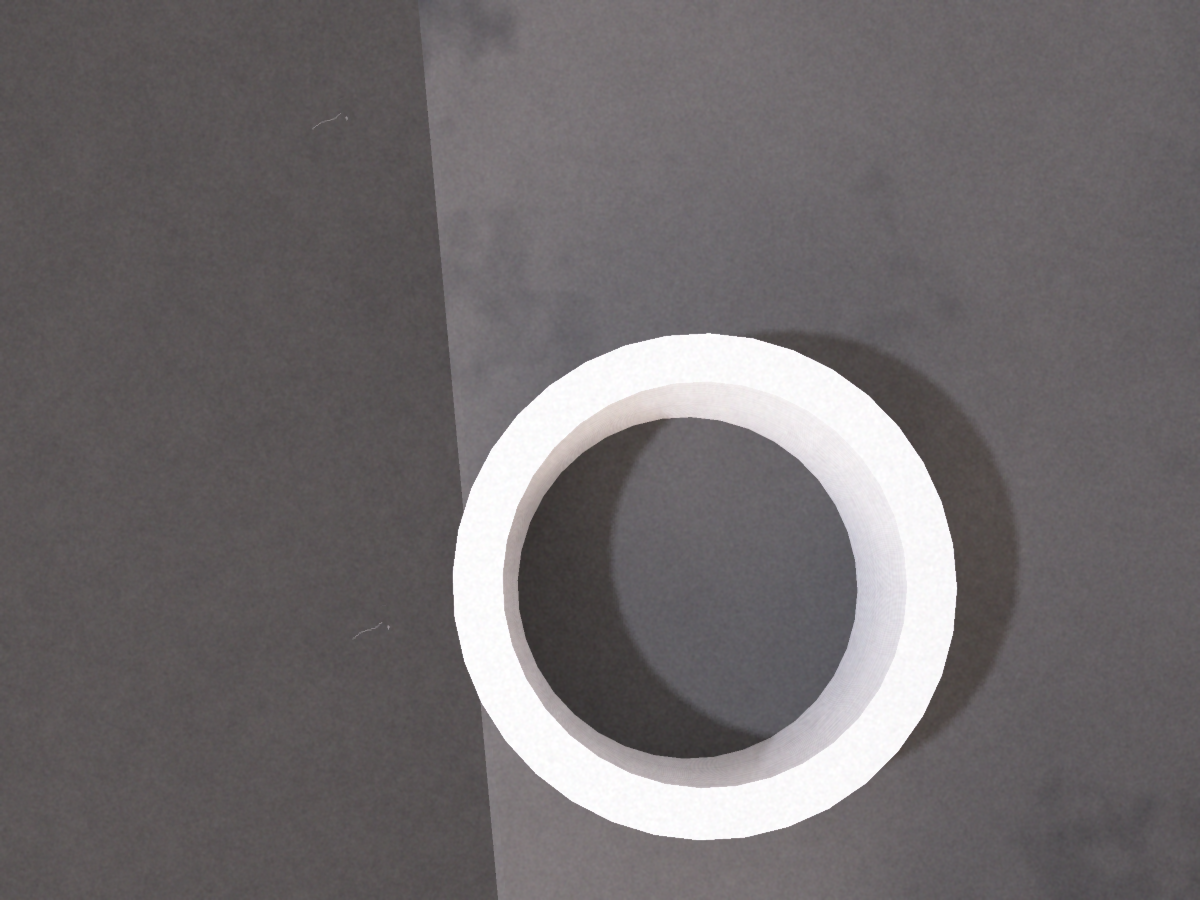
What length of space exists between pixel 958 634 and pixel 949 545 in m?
0.053

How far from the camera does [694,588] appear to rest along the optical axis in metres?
0.296

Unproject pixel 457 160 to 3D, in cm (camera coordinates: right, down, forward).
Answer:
(-3.3, -6.7, 30.8)

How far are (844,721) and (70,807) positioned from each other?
78.4 centimetres

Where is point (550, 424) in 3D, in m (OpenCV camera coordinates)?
(-0.009, -0.005, 0.252)

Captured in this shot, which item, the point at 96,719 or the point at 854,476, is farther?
the point at 96,719

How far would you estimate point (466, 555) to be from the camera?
24.9 cm

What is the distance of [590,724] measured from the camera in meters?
0.293

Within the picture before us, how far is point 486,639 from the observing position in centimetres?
24.7

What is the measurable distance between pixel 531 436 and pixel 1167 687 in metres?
0.155

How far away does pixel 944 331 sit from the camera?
0.303m

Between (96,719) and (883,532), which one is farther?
(96,719)

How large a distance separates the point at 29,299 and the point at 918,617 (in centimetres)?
84.3

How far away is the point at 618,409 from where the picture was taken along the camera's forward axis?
0.265 metres

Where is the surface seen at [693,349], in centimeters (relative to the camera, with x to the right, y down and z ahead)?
(1.8, -1.9, 25.4)

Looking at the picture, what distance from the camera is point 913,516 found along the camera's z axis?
9.84 inches

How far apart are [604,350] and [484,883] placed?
26.47 inches

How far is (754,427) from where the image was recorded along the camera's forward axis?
0.969 feet

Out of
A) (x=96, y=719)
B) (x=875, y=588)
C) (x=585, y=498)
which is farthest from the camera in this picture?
(x=96, y=719)

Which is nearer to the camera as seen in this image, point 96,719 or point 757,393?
point 757,393

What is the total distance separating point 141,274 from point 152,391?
85 millimetres

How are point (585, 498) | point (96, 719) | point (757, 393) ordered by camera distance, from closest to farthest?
point (757, 393) < point (585, 498) < point (96, 719)

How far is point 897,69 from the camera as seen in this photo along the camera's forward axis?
0.310 meters
